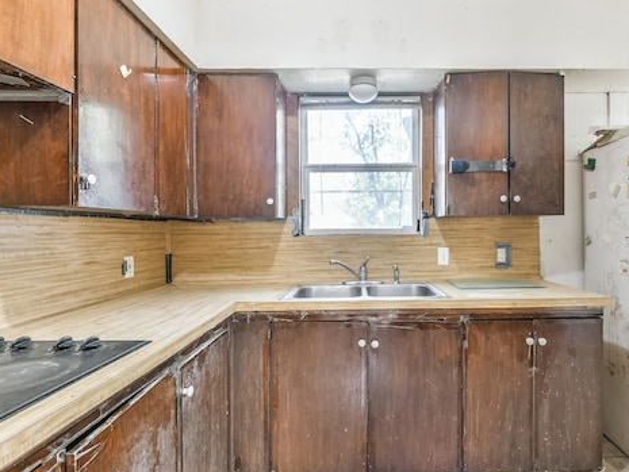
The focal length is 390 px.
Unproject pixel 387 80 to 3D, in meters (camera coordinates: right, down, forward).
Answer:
(0.46, -0.96, 2.38)

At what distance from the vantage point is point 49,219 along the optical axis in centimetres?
174

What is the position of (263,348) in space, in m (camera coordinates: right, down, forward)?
(-0.24, 0.55, 1.99)

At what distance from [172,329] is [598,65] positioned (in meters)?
2.57

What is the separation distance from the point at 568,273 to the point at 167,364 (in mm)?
2528

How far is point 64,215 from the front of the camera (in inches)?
71.4

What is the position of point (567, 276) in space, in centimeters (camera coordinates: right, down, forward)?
(175, 28, 254)

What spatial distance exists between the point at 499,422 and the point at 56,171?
216 centimetres

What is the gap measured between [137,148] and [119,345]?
85 centimetres

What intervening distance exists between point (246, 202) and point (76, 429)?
1494 mm

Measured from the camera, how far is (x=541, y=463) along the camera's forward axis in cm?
187

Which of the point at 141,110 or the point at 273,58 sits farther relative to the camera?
the point at 273,58

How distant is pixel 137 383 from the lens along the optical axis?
3.99 ft

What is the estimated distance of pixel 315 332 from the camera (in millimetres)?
1974

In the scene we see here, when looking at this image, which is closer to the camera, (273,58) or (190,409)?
(190,409)

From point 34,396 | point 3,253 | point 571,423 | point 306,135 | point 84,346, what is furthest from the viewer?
point 306,135

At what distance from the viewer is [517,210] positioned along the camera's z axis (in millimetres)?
2161

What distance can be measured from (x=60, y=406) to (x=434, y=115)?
2.36m

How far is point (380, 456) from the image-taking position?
1.95m

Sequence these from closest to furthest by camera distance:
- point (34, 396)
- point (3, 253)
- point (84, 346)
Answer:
point (34, 396)
point (84, 346)
point (3, 253)

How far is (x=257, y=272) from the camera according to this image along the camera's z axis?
268 centimetres

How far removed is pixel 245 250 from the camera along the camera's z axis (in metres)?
2.70

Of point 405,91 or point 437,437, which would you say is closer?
point 437,437
